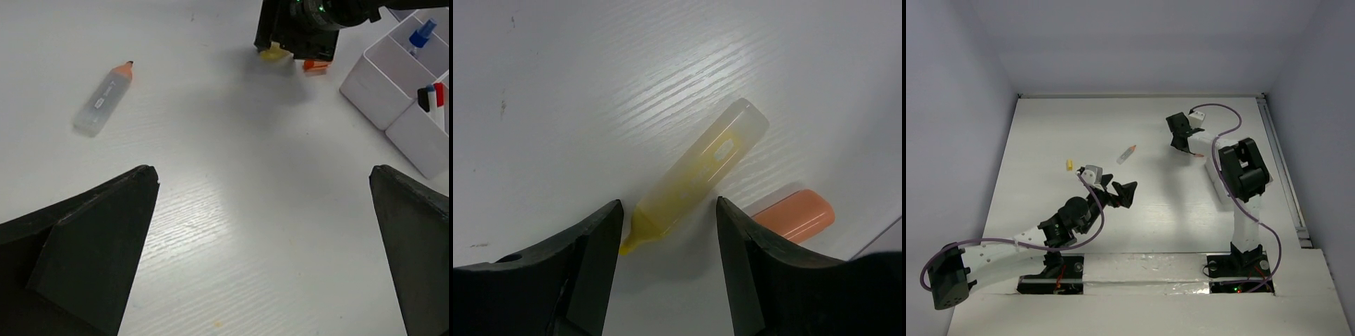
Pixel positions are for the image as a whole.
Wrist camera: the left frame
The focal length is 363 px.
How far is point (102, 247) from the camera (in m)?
0.10
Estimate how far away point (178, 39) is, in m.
0.46
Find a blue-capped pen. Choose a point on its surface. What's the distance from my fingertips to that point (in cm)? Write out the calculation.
Where the fingertips would meet: pixel (262, 172), depth ≈ 14.9 cm
Blue-capped pen: pixel (421, 37), depth ≈ 48.8 cm
Ahead = object depth − fingertip depth = 48.8 − 14.9 = 33.9 cm
Right of the fingertips ≈ 20.2 cm
Down from the fingertips ≈ -14.5 cm
Total distance = √(ahead² + right² + down²) = √(33.9² + 20.2² + (-14.5)²) = 42.0 cm
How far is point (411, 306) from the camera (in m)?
0.11
